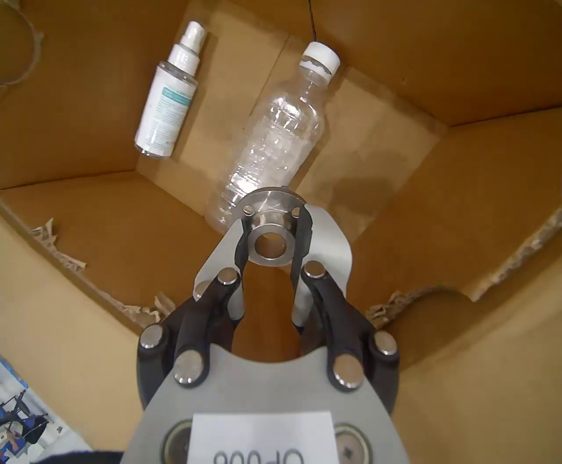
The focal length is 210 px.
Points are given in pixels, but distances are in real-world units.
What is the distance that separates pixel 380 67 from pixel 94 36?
21.9 cm

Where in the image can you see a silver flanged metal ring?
(270, 240)

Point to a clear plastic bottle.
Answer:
[277, 135]

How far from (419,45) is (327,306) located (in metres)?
0.153

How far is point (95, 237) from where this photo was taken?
16.6 centimetres

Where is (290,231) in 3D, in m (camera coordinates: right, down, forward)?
(0.008, 0.005, 0.130)

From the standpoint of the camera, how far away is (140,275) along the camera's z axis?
0.163 metres

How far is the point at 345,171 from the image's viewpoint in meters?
0.212

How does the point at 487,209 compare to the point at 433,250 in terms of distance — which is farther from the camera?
the point at 433,250

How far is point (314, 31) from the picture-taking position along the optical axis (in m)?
0.161

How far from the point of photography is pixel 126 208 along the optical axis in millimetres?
212

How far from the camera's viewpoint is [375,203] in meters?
0.213

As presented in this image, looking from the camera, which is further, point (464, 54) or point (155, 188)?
point (155, 188)

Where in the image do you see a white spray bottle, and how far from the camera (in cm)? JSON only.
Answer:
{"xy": [168, 96], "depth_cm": 20.2}

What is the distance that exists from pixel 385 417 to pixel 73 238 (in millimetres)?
216

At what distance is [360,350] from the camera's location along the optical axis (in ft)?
0.204

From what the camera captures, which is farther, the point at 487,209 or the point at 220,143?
the point at 220,143

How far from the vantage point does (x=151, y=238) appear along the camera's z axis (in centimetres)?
20.0

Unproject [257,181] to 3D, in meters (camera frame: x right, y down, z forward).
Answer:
(-0.017, -0.039, 0.192)

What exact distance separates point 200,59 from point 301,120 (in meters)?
0.132
